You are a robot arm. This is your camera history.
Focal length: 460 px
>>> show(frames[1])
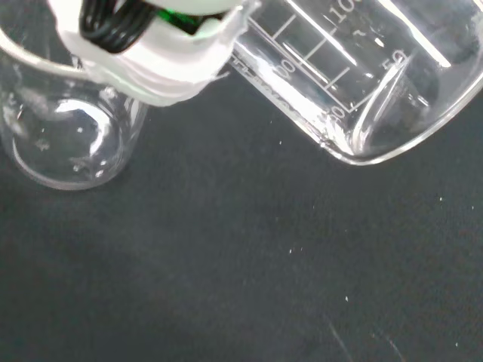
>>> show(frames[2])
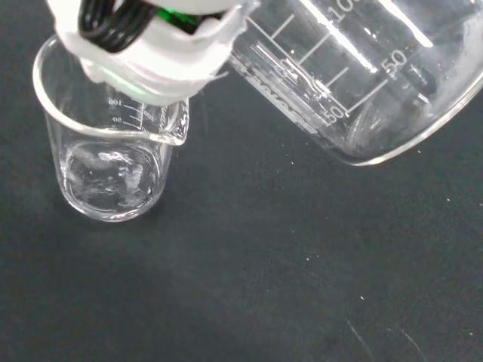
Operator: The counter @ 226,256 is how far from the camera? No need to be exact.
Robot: around 286 millimeters
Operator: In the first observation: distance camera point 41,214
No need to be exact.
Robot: around 219 millimeters
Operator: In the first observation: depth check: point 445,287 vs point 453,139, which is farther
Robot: point 453,139
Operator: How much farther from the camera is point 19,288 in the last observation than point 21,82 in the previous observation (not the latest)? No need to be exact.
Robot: 84 millimeters
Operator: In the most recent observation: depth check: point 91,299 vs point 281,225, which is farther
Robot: point 281,225
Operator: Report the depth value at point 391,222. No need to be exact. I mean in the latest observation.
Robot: around 333 millimeters
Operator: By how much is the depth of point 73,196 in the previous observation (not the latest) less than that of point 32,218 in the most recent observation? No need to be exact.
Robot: 37 millimeters
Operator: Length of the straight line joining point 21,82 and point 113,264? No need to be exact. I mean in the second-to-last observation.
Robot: around 97 millimeters
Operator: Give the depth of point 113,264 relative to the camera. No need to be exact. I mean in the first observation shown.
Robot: around 221 millimeters
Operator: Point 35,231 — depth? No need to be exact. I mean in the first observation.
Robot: around 214 millimeters
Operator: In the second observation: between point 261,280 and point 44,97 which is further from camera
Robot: point 261,280
